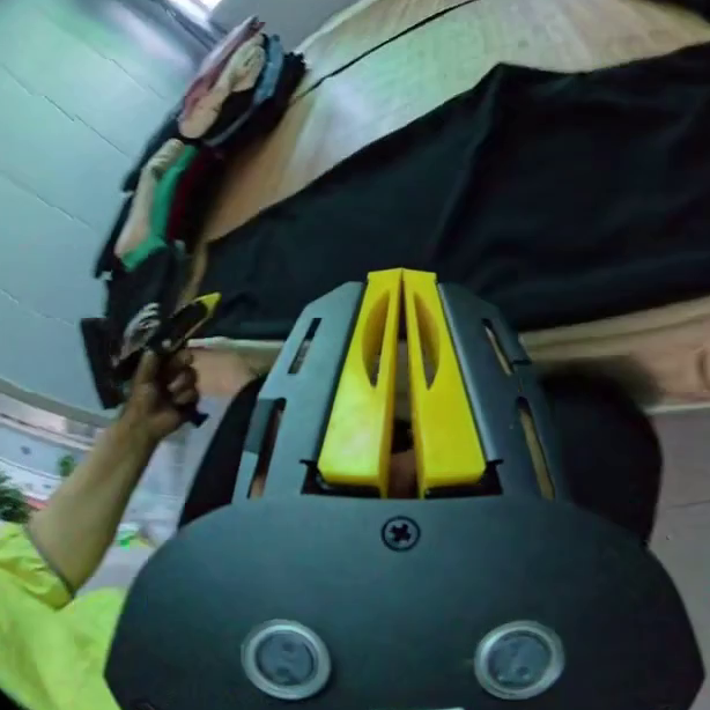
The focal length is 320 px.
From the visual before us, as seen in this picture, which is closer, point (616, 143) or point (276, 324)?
point (616, 143)

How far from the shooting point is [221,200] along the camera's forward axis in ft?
3.406

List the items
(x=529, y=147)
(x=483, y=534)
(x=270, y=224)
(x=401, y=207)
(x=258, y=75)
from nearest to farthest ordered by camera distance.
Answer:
(x=483, y=534) < (x=529, y=147) < (x=401, y=207) < (x=270, y=224) < (x=258, y=75)

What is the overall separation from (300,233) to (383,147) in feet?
0.672

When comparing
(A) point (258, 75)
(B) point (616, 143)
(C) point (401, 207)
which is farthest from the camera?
(A) point (258, 75)

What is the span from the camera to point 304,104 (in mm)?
837

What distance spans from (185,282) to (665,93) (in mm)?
1186

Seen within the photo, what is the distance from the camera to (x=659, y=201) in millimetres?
164

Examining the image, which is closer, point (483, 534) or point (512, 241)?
point (483, 534)

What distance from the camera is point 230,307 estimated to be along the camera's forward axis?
0.641m

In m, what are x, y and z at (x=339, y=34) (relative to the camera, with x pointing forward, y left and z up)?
(0.987, 0.144, 1.405)

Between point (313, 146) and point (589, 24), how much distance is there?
0.649 meters

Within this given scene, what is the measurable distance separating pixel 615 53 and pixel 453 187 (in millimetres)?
339

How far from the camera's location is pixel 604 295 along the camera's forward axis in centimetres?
18.1

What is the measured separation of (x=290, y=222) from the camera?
574 mm

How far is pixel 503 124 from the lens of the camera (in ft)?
0.947

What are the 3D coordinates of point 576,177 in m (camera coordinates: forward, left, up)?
(0.227, -0.210, 0.165)

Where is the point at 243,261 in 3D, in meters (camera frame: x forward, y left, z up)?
(0.667, 0.247, 0.192)

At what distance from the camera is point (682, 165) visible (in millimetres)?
144

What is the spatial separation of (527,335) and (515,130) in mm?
254

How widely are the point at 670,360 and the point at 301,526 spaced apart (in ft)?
0.964

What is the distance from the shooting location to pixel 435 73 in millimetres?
452

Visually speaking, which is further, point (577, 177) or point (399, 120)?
point (399, 120)
